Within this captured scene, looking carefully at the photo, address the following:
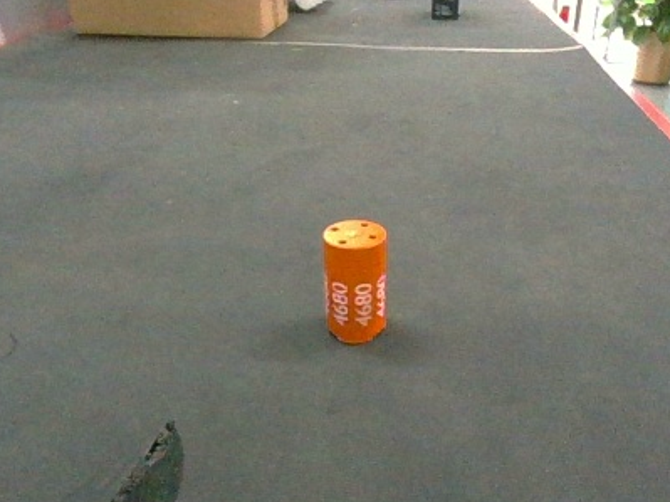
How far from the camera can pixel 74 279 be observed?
0.59 m

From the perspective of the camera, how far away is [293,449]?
400 mm

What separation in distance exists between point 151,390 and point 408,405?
6.85 inches

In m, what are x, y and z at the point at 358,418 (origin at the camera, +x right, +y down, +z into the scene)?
(0.014, 0.108, 0.421)

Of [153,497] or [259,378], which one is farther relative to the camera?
[259,378]

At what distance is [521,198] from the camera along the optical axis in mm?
749

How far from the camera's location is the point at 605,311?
0.53 m

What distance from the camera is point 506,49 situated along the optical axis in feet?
4.88

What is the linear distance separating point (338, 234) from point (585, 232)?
0.32 metres

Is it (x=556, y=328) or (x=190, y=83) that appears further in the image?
(x=190, y=83)

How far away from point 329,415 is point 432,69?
1.01 m

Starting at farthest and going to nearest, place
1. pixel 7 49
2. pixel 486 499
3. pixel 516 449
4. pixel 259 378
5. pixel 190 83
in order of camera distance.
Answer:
pixel 7 49, pixel 190 83, pixel 259 378, pixel 516 449, pixel 486 499

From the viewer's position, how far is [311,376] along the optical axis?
1.513ft

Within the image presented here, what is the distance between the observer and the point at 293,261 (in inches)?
24.24

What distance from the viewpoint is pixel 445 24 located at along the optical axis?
1.80 m

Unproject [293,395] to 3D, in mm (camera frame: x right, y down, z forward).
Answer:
(-29, 97, 443)

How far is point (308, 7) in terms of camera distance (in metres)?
1.96

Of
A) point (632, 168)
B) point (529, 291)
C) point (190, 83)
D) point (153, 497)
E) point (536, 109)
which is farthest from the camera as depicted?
point (190, 83)

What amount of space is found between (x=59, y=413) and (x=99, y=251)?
235 millimetres

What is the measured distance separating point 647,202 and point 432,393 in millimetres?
437

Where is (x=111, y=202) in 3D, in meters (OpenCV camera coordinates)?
(-0.245, -0.052, 0.747)

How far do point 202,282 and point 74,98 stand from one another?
2.294 feet

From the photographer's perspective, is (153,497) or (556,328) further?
(556,328)
